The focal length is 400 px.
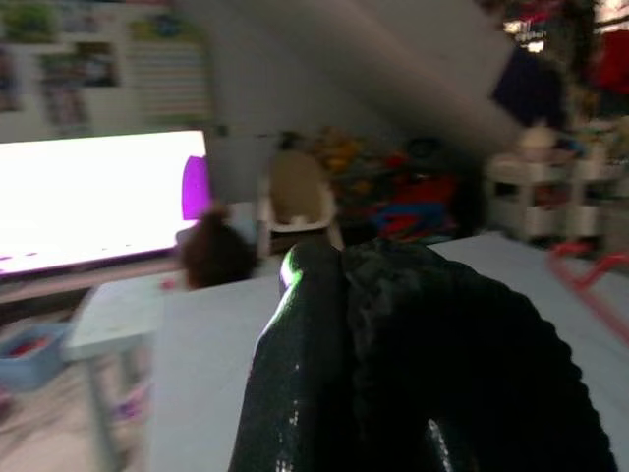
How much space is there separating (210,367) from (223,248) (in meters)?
0.407

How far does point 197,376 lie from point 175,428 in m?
0.086

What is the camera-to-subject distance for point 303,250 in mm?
85

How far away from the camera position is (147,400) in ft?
1.421

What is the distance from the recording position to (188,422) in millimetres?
393

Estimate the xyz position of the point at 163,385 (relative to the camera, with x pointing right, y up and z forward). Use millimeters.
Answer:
(-175, -172, 454)

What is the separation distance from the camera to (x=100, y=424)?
1116mm

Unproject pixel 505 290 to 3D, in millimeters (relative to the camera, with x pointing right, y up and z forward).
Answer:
(34, -10, 72)

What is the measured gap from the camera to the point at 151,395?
43.8 centimetres

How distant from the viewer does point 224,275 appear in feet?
2.776

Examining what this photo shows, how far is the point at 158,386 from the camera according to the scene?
45.4 centimetres

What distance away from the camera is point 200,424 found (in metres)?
0.391

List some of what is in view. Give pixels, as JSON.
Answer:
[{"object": "table", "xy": [198, 343]}, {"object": "black garment", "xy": [462, 354]}, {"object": "bright screen", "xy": [88, 198]}]
